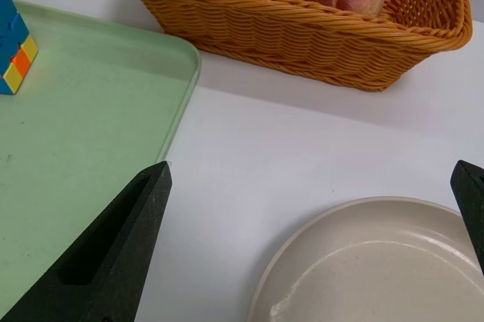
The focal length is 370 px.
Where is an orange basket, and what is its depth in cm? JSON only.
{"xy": [276, 31], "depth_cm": 30.6}
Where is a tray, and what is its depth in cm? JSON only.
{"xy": [26, 157], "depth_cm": 27.0}
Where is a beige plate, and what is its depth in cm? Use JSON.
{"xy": [372, 309], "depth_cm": 24.1}
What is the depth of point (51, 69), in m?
0.32
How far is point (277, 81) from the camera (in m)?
0.35
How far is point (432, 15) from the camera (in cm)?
33.5
